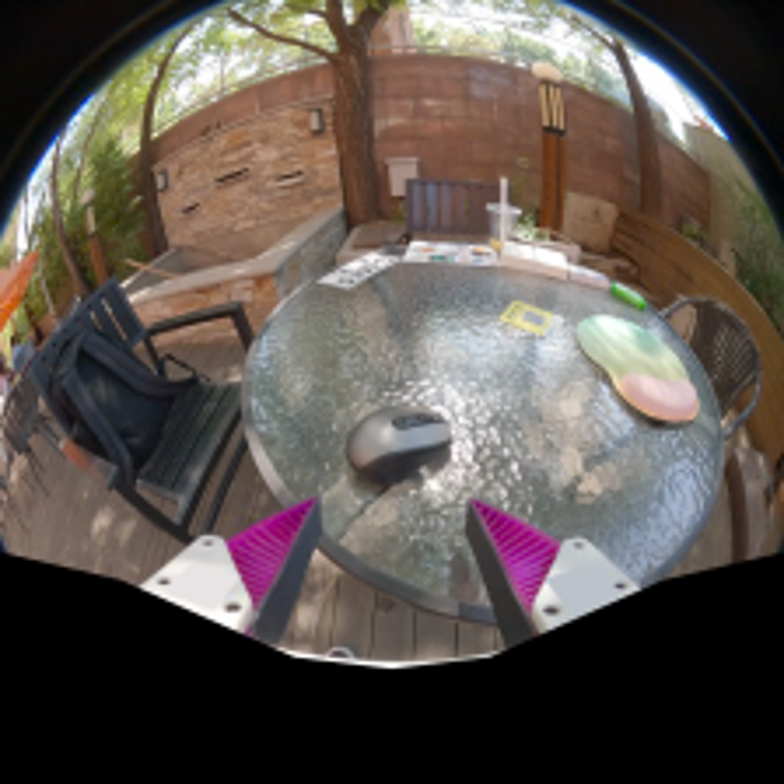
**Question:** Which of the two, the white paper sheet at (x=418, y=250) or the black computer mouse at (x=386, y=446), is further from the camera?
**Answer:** white paper sheet

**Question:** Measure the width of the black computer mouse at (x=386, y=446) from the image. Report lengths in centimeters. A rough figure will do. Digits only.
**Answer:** 6

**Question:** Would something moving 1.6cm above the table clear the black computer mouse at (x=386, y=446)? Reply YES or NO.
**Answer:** NO

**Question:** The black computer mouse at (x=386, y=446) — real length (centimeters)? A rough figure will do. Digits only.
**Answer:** 8

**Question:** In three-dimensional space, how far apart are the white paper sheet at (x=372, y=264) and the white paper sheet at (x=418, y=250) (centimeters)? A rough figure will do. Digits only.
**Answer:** 13

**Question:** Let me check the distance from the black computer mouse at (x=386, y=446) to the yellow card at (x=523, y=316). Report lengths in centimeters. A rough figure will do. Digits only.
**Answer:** 32

